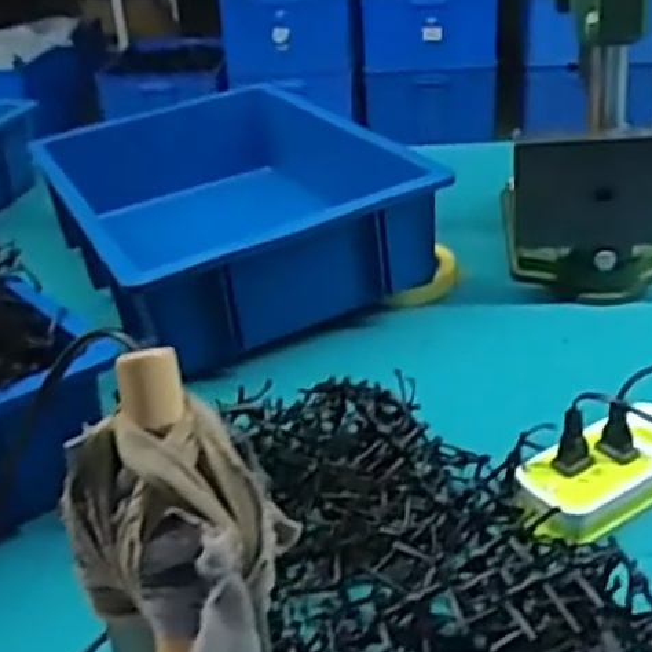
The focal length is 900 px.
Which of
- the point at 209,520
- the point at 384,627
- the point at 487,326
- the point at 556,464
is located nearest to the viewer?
the point at 209,520

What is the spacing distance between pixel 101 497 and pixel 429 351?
0.548 m

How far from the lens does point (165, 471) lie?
0.881ft

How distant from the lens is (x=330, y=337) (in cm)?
83.1

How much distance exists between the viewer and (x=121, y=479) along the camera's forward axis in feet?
0.913

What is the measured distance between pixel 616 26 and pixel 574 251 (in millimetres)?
220

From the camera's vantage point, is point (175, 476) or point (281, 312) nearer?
point (175, 476)

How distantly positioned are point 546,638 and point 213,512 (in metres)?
0.252

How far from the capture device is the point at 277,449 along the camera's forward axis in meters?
0.602

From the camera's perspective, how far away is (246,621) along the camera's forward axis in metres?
0.276

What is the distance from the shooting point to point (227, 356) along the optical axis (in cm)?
78.3

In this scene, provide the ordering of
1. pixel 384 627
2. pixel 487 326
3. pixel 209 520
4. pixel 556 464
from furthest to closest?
pixel 487 326, pixel 556 464, pixel 384 627, pixel 209 520

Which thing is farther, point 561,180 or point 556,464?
point 561,180

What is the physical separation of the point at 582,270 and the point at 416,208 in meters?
0.173

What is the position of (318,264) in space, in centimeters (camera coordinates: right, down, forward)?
(-0.7, -5.4, 78.8)

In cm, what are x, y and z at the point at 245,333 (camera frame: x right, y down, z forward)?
(-7.0, 0.7, 78.5)

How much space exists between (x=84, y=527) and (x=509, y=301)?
2.131 feet

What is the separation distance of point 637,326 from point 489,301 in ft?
0.474

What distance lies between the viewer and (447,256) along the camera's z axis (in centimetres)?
90.4

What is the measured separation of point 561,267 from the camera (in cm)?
87.0

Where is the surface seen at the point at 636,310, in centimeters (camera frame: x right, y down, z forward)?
(28.3, -1.5, 82.8)

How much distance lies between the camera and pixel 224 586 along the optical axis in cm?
26.6
